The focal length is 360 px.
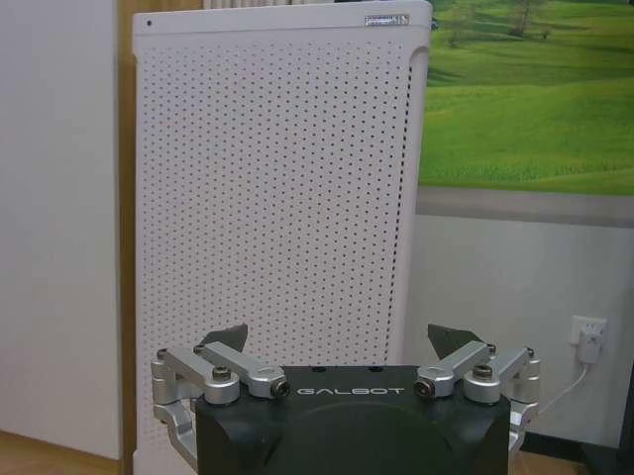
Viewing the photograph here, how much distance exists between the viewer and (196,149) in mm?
597

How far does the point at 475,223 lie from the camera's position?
2.990ft

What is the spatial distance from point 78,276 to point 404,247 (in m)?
0.580

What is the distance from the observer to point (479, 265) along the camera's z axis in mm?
920

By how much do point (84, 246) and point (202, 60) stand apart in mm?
389

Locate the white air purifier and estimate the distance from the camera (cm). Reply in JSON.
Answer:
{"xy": [278, 198], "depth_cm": 57.3}

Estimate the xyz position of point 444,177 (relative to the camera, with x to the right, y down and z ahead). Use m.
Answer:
(0.349, -0.146, 0.918)

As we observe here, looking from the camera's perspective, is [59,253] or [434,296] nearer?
[59,253]

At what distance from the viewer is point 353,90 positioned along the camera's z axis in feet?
1.756

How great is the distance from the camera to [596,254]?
2.779ft

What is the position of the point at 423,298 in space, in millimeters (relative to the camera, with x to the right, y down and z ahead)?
(312, 171, 967)

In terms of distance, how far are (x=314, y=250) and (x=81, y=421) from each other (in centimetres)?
60.4

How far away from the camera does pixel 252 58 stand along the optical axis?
568 mm

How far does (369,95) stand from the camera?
1.740 feet

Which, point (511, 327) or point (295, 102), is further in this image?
point (511, 327)

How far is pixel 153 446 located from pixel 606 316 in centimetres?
104.7

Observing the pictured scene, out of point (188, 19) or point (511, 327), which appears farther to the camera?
point (511, 327)

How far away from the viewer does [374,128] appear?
532 mm
